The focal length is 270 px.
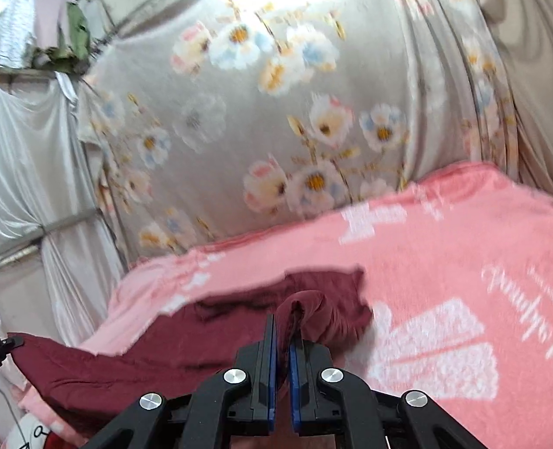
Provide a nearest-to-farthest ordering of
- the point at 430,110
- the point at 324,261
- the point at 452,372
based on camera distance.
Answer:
the point at 452,372
the point at 324,261
the point at 430,110

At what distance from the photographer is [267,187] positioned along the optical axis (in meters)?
0.94

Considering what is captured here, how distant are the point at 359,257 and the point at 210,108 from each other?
0.68 meters

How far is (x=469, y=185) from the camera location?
702 mm

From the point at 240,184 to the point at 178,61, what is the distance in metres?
0.53

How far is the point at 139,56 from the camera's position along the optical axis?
81.3cm

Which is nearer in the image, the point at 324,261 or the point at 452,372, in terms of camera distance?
the point at 452,372

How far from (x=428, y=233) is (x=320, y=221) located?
1.443 feet

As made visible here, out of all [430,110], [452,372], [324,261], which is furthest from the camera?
[430,110]

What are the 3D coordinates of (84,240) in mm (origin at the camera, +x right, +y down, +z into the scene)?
(-775, 39, 898)

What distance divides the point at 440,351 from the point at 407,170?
0.73 meters

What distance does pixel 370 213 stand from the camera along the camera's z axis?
848 millimetres

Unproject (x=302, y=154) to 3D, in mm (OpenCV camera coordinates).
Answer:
(84, -236, 892)

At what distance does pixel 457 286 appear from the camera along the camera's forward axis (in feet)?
1.13

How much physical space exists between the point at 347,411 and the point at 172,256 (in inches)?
45.99

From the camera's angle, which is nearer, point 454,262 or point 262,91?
point 454,262

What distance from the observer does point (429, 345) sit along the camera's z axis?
269 millimetres

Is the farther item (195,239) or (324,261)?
(195,239)

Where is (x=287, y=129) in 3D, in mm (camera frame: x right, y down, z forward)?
(35, -316, 862)

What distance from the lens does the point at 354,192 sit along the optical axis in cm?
95.1

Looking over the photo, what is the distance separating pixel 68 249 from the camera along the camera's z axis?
0.81 metres

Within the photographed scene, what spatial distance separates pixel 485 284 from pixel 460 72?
74.7 cm

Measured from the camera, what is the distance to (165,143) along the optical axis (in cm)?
93.2
